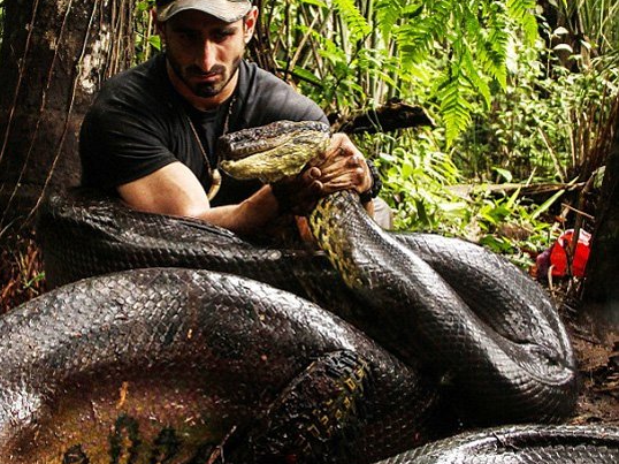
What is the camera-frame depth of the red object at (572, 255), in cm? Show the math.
Edges: (573, 229), (573, 277)
True size parallel to the image plane ≈ 33.4 cm
Apparent size = 277 − 229 = 48 px
Focal length ≈ 960 px
Distance from the camera = focal length × true size ÷ apparent size = 960 × 33.4 ÷ 48 = 668.0 cm
